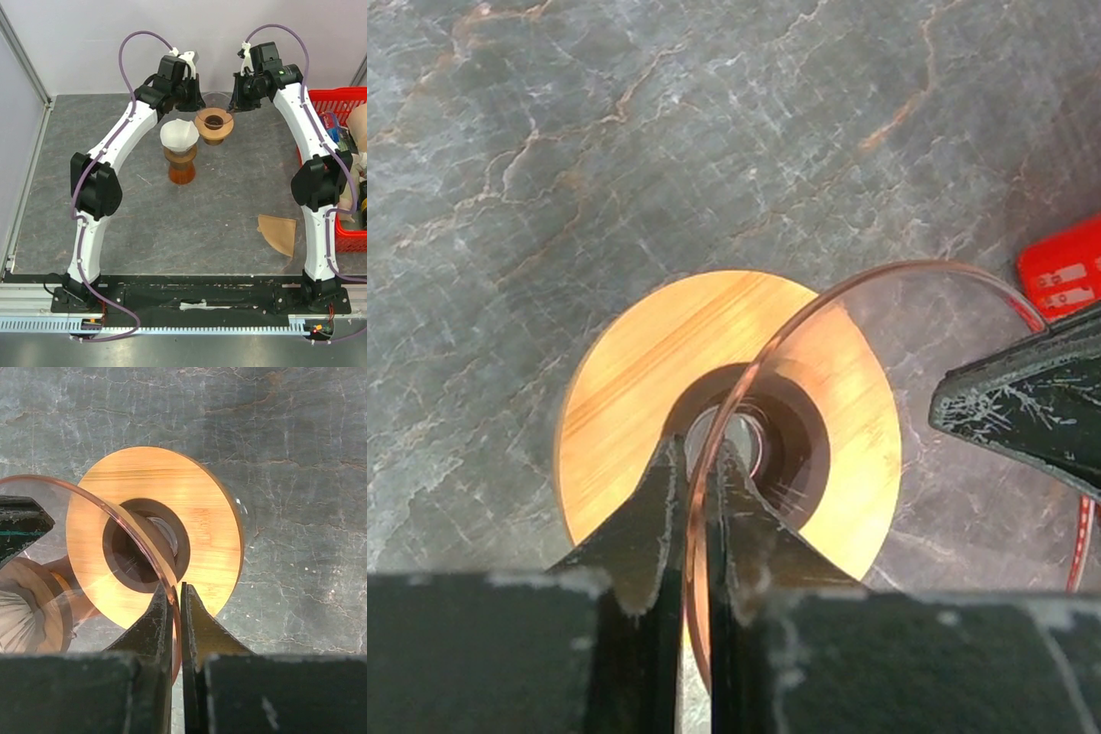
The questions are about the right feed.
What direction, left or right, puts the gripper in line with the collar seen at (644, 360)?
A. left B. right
A.

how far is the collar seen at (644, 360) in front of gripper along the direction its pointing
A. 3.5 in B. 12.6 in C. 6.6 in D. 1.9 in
D.

